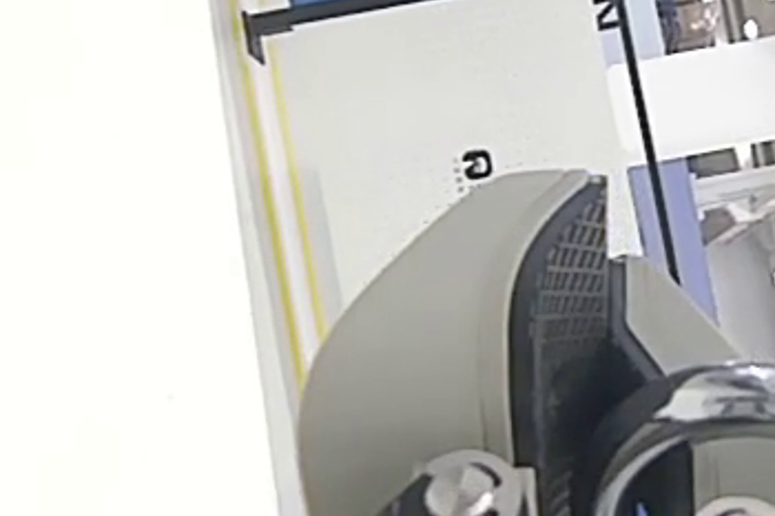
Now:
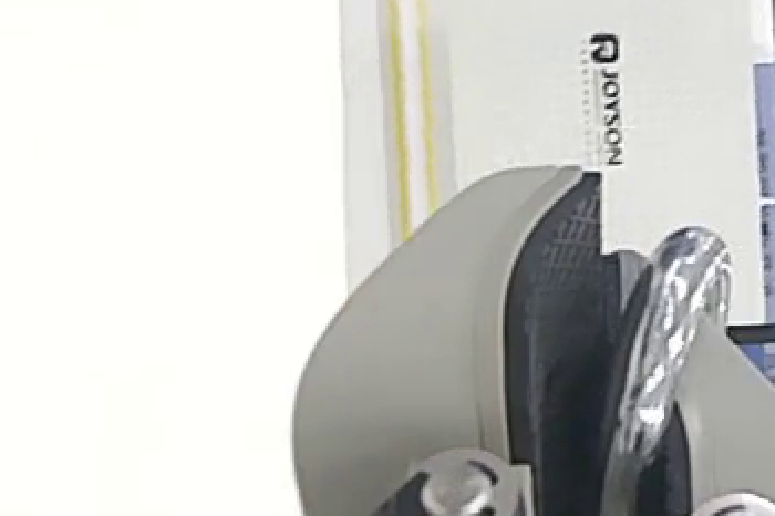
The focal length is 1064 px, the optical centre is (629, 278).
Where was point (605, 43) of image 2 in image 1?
[477, 159]
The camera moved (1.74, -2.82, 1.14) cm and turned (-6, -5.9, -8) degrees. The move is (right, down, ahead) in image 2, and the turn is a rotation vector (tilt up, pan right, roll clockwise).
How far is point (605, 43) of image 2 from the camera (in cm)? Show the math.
Match in image 1: (477, 159)
Lens distortion: small
With the camera's turn undone = (477, 159) rotated by (6, 5.9, 8) degrees = (612, 34)
Shift in y = 34 - 43 = -9 px, too small to triangulate
Estimated depth ≈ 322.8 cm
